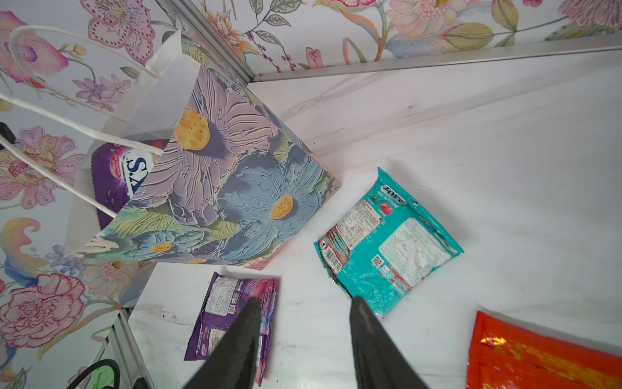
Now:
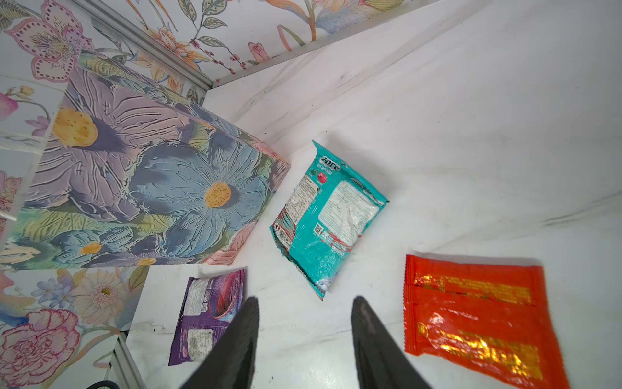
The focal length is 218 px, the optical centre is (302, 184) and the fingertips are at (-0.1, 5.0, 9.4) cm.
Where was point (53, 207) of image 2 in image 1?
[151, 208]
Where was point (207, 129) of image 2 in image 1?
[289, 141]
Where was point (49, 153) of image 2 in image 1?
[167, 154]
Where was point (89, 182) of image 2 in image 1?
[189, 186]
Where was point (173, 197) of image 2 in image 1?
[248, 207]
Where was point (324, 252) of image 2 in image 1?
[382, 286]
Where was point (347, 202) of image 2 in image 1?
[416, 242]
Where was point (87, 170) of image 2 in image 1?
[191, 174]
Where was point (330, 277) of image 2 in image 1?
[384, 313]
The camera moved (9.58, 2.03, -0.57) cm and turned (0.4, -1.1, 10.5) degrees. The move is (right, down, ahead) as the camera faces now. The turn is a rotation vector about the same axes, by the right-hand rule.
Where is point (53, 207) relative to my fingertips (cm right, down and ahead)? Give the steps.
Match in image 1: (151, 208)
Lens distortion: small
Corrected for the turn = (151, 208) rotated by (-0.4, 1.1, -10.5) degrees = (164, 236)
Parallax in x = 164 - 53 = 111 px
Pixels from centre = 164 - 302 = -138 px
Depth = (focal length * move right - pixels from centre * move ahead) / parallax = (218 * 9.58 - (-138) * (-0.57)) / 111 = (2088.44 - 78.66) / 111 = 2009.78 / 111 = 18.1 cm
Right of the camera = (x - centre x) * depth / focal length = (53 - 302) * 18.1 / 218 = -20.7 cm
Down from the camera = (y - centre y) * depth / focal length = (207 - 184) * 18.1 / 218 = 1.9 cm
From the fingertips = (right, down, depth) - fingertips = (-20.7, 1.9, 18.1) - (-0.1, 5.0, 9.4) = (-20.6, -3.1, 8.7) cm
Between the fingers? no
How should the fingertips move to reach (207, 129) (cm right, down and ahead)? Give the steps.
Match in image 1: (289, 141)
Lens distortion: small
Corrected for the turn = (289, 141) rotated by (-0.4, 1.1, -10.5) degrees = (286, 145)
Parallax in x = 286 - 207 = 79 px
Pixels from centre = 286 - 302 = -16 px
Depth = (focal length * move right - pixels from centre * move ahead) / parallax = (218 * 9.58 - (-16) * (-0.57)) / 79 = (2088.44 - 9.12) / 79 = 2079.32 / 79 = 26.3 cm
Right of the camera ~ -11.5 cm
Down from the camera ~ -6.2 cm
From the fingertips = (right, down, depth) - fingertips = (-11.5, -6.2, 26.3) - (-0.1, 5.0, 9.4) = (-11.4, -11.2, 16.9) cm
Between the fingers? no
